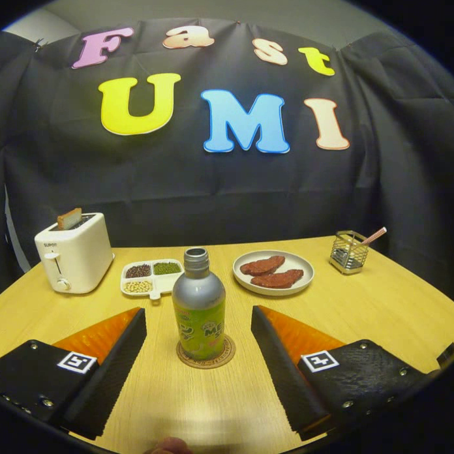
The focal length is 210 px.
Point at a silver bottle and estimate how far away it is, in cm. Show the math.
Pixel: (198, 304)
Opposite edges: (173, 306), (225, 302)
Size in the image = √((225 − 173)² + (306 − 302)²) = 52 px
Actual size ≈ 5.6 cm
Depth = focal length × actual size ÷ size in the image = 210 × 5.6 ÷ 52 = 22.6 cm
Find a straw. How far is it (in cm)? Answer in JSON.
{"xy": [374, 236], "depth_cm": 39.4}
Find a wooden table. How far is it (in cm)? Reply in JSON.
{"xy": [364, 310], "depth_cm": 29.9}
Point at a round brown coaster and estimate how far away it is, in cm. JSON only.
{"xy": [206, 364], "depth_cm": 24.7}
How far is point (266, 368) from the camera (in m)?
0.228
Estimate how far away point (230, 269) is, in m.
0.524
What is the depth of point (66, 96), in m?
0.524
